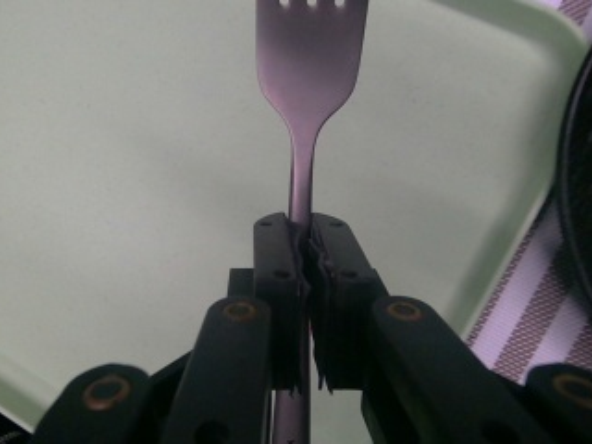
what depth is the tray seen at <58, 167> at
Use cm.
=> The tray seen at <58, 167> sits about 19.6 cm away.
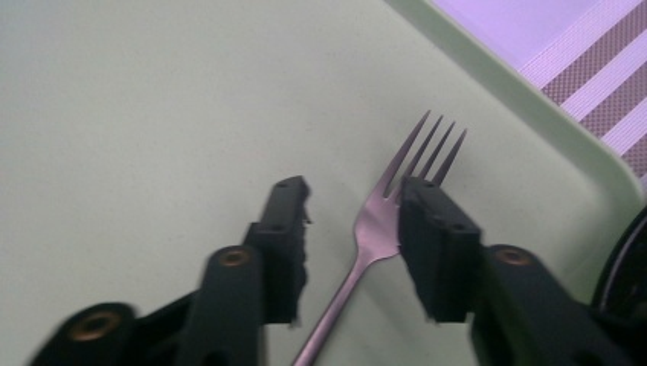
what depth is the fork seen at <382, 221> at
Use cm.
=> The fork seen at <382, 221> sits about 14.7 cm away.
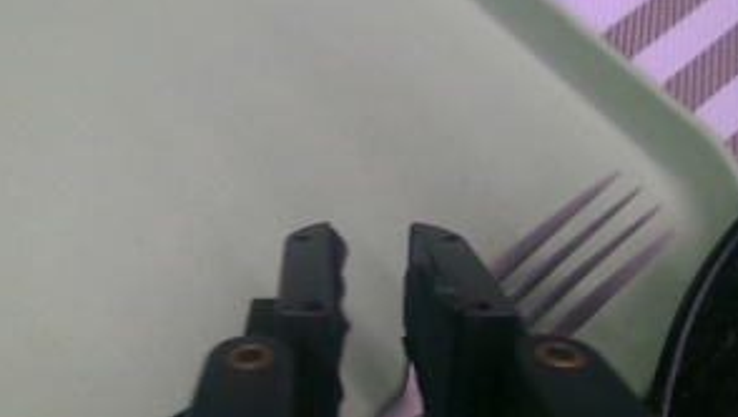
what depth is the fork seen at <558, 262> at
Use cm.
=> The fork seen at <558, 262> sits about 14.0 cm away.
